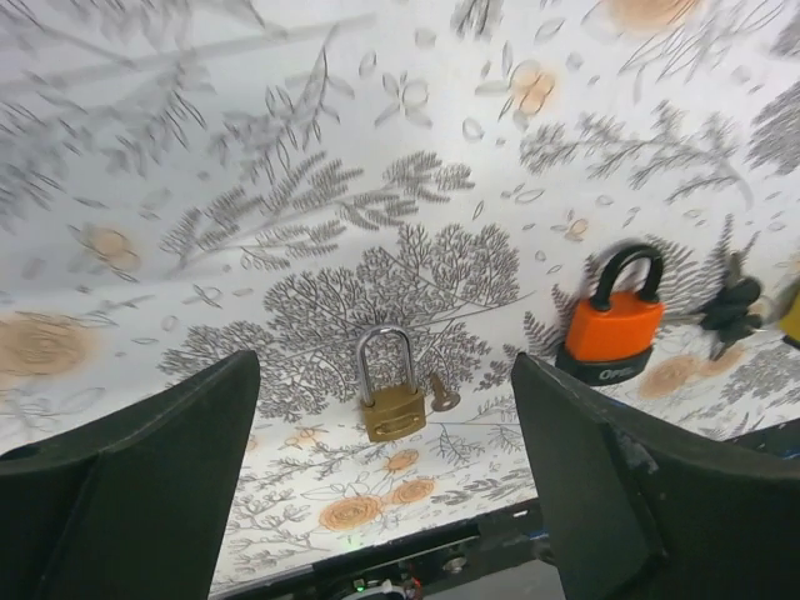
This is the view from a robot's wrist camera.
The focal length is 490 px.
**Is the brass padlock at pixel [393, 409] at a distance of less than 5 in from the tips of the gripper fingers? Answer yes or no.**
yes

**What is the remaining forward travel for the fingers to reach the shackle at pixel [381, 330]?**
4.3 cm ahead.

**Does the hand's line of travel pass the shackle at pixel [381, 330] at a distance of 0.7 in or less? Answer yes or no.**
no

